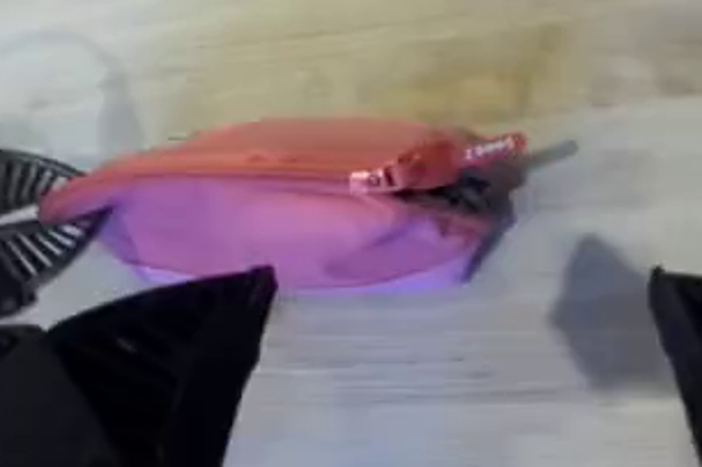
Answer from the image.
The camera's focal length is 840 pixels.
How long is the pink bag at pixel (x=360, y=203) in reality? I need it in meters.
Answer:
0.222 meters
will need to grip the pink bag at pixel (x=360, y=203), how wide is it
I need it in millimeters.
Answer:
80 millimeters
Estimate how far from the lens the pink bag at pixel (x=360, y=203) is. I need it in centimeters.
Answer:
35.3 centimeters
